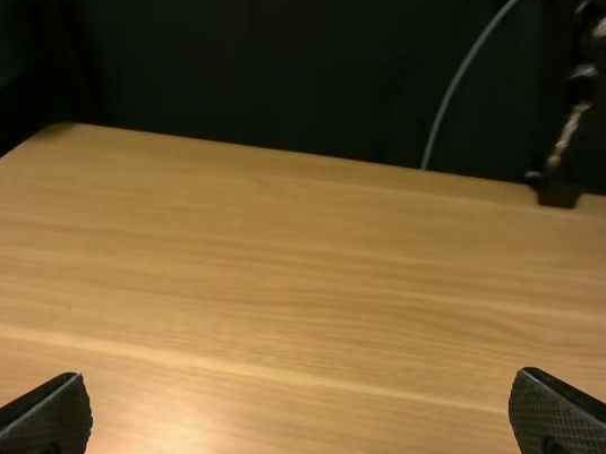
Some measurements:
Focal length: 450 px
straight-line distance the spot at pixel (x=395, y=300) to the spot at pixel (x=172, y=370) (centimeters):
19.9
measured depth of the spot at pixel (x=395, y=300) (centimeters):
39.7
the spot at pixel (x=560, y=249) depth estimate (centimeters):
48.4
